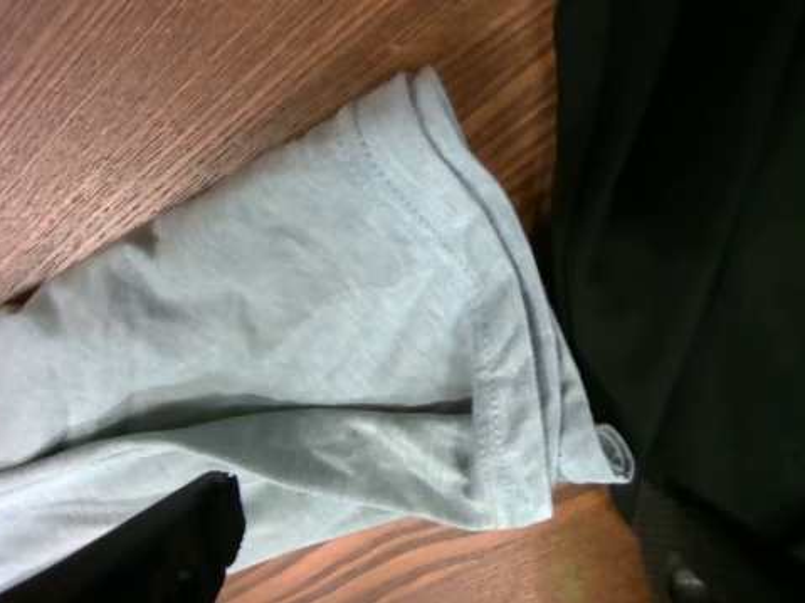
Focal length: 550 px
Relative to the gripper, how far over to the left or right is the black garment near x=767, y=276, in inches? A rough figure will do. 4 inches right.
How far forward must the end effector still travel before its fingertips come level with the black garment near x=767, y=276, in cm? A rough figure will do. 8 centimeters.
